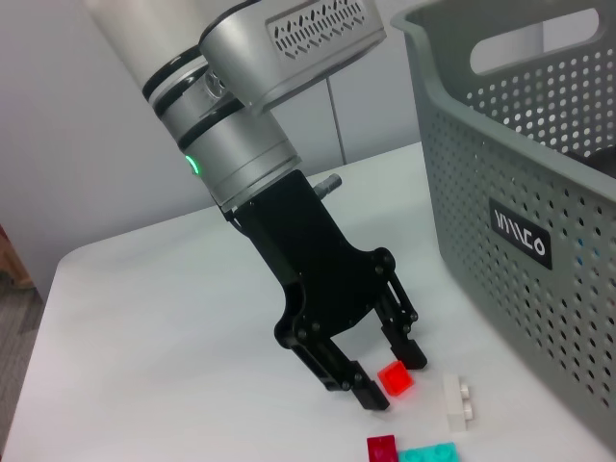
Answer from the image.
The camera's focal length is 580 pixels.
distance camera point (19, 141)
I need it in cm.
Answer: 62.2
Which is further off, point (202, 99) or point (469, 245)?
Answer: point (469, 245)
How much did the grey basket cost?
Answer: The photo doesn't show what the basket cost, so I can't tell.
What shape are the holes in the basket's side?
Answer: Small and round
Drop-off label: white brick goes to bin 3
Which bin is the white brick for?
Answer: Bin 3
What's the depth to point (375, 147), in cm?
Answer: 71.8
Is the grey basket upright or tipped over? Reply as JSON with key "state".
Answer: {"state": "upright"}
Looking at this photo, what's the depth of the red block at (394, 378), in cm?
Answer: 36.8
